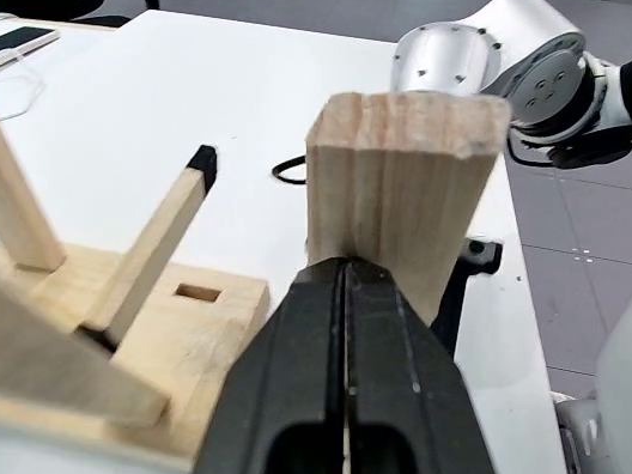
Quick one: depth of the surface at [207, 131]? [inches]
Approximately 19.4 in

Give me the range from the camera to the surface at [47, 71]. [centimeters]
Approximately 59.7 cm

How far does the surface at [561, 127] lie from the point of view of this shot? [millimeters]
Approximately 256 mm

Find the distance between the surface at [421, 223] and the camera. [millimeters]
Approximately 90 mm

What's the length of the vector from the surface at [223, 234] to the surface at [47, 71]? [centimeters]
Approximately 47.2 cm

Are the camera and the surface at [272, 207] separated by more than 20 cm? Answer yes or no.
Yes

